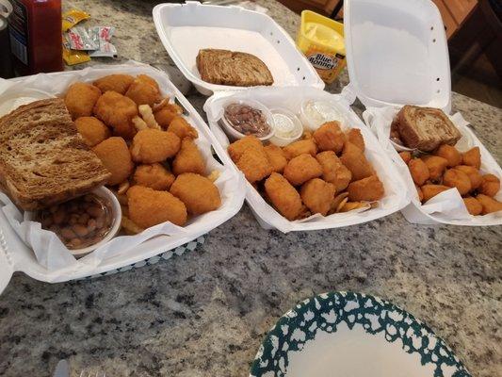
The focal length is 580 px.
How much length does the breaded fried fish piece at pixel (154, 207) have? Approximately 0.057 m
Give me the depth of the bowl of baked beans at pixel (83, 221). Approximately 0.529 m
Would the breaded fried fish piece at pixel (154, 207) make it through a 0.01 m-wide passage? (Y/N) N
Give me the range from the camera to the plastic container at pixel (114, 223). Approximately 0.541 m
i need the depth for the breaded fried fish piece at pixel (154, 207) Approximately 0.550 m
How long is the plastic container at pixel (114, 223) please? Approximately 0.092 m
